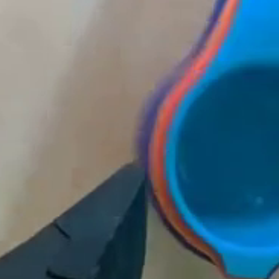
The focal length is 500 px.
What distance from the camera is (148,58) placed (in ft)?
0.744

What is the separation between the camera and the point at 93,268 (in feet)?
0.209

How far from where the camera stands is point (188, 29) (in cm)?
22.8

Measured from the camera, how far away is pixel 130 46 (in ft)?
0.738

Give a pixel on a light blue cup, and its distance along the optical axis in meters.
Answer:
[261,153], 0.189 meters

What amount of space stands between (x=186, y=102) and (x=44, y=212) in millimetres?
92

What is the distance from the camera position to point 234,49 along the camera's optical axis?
0.169 m

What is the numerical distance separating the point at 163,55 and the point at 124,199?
15.0 cm

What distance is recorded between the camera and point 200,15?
0.229 m

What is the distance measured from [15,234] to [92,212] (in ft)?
0.504

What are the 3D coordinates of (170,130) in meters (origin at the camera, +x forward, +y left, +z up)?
(0.172, -0.011, 0.003)

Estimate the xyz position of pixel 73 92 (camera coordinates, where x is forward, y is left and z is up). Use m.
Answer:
(0.223, 0.029, 0.021)

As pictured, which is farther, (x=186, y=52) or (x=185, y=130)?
(x=186, y=52)

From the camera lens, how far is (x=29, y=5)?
0.218 meters

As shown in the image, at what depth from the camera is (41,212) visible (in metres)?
0.225

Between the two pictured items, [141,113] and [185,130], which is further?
[141,113]

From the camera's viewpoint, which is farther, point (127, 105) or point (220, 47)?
point (127, 105)

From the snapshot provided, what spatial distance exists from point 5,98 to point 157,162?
8.2 centimetres
